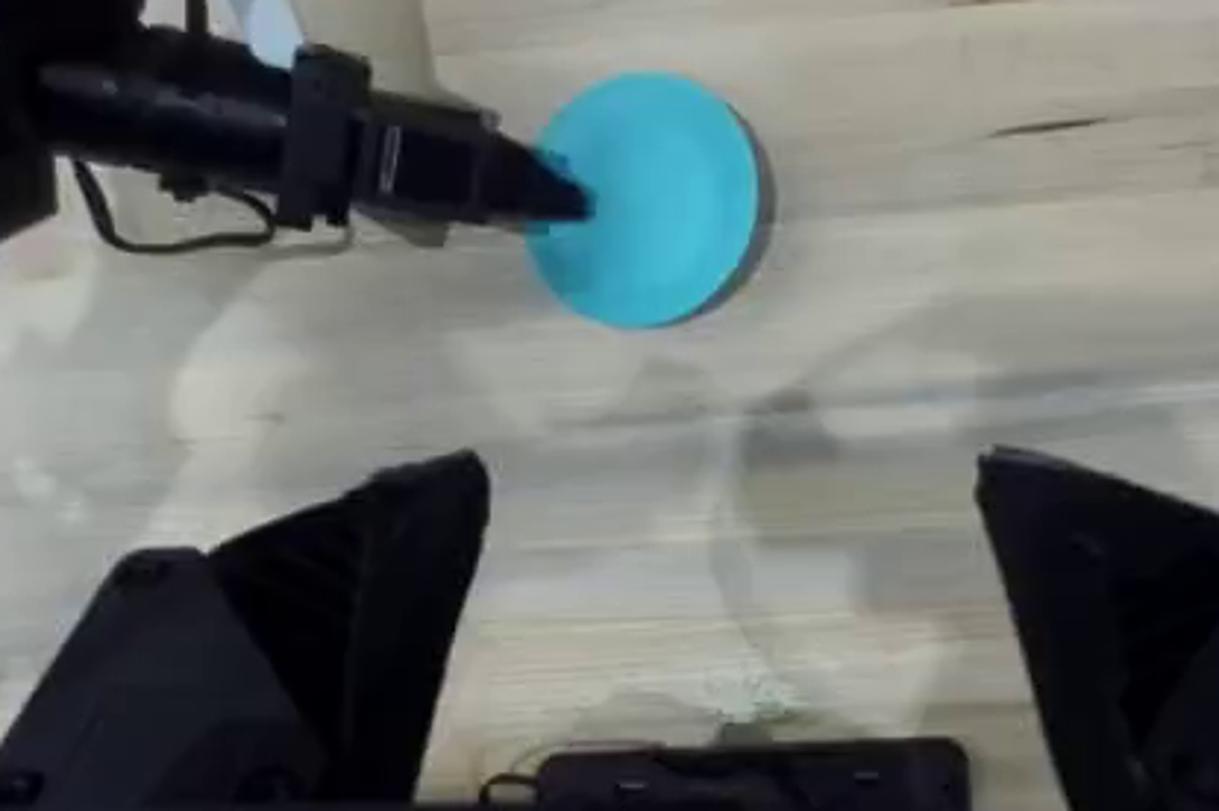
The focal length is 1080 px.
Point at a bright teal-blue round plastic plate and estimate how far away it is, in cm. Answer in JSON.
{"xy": [650, 142], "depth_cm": 48.3}
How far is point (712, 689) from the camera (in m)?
0.504
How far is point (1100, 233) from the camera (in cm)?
48.5
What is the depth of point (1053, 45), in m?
0.484
